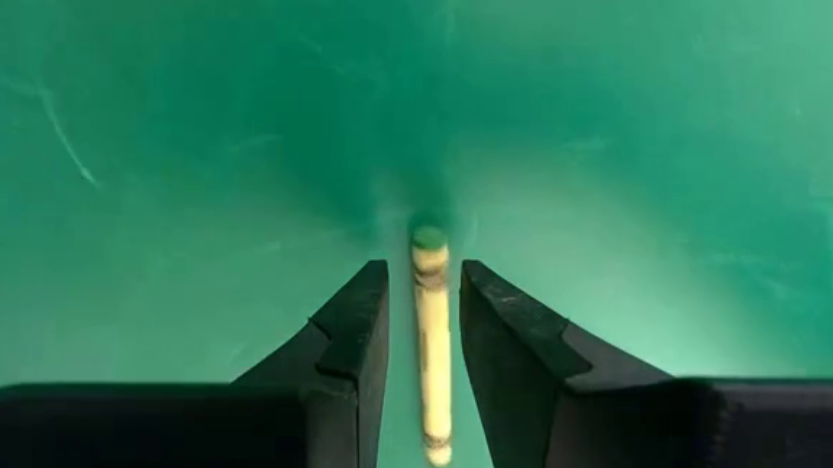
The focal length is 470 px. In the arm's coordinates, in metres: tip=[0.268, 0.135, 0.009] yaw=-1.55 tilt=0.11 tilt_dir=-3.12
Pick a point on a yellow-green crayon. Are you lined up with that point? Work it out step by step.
Yellow-green crayon: at (430, 341)
Where the gripper would land: (432, 274)
Gap right in the image ≈ 0.001 m
Gap up in the image ≈ -0.021 m
Image right, in the arm's axes = (cos(yaw), sin(yaw)) = (cos(-1.55), sin(-1.55)) = (0.021, -1.000)
Image up, in the arm's axes = (-sin(yaw), cos(yaw)) = (1.000, 0.021)
Move = gap right · image right + gap up · image up = 0.001 · (0.021, -1.000) + (-0.021) · (1.000, 0.021) = (-0.021, -0.001) m
Target = tip + move = (0.268, 0.135) + (-0.021, -0.001) = (0.247, 0.134) m
Distance to move = √((-0.021)² + (-0.001)²) = 0.021 m
Lined up (within 0.02 m)? 0.021 ≥ 0.02, so no
